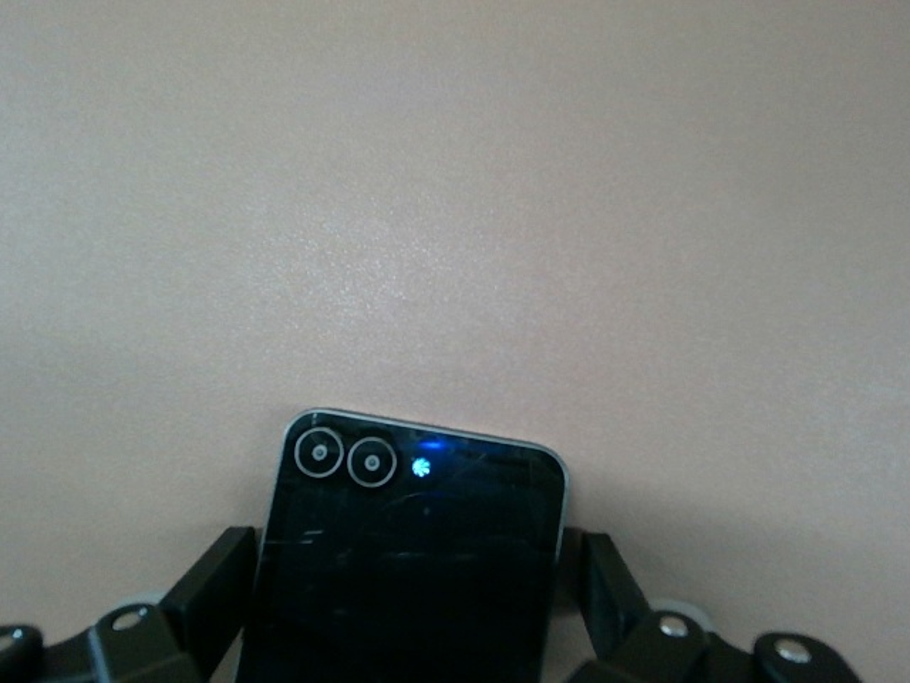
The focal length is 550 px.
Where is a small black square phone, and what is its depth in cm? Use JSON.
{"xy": [413, 537], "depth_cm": 13.4}
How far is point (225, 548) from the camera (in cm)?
13.5
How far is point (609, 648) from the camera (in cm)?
11.9
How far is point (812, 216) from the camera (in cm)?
15.9
